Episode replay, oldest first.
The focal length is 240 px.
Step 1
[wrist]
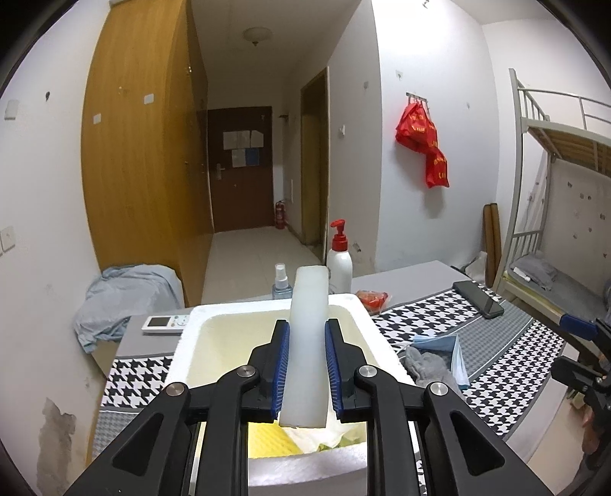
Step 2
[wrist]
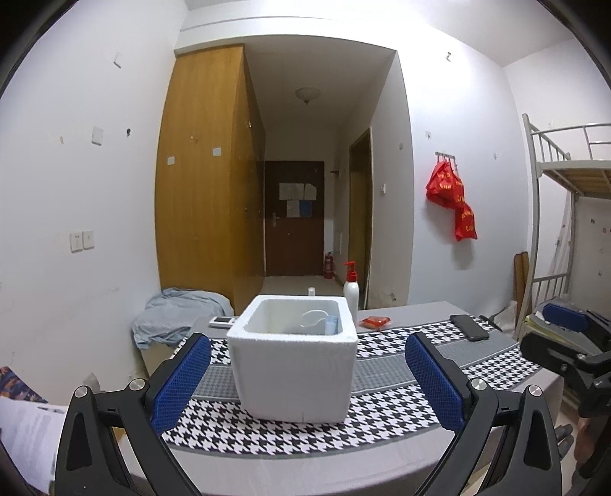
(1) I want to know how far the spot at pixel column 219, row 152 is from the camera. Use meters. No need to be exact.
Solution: 1.39 metres
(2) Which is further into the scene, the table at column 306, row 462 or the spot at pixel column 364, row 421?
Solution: the spot at pixel column 364, row 421
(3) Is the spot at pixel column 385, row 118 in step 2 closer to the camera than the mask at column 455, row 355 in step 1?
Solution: nope
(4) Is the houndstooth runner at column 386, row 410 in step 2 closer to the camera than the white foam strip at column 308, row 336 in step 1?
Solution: nope
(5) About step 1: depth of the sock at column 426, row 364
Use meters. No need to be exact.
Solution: 0.32 metres
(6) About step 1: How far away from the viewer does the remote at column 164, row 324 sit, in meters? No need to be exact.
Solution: 0.40 metres
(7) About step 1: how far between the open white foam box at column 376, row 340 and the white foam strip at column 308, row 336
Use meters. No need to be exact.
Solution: 0.09 metres
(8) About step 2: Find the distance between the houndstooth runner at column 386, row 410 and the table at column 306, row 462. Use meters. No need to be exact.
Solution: 0.17 metres
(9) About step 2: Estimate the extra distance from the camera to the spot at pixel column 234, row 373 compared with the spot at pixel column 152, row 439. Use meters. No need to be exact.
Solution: 0.26 metres
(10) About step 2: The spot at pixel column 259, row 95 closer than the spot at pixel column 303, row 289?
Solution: yep
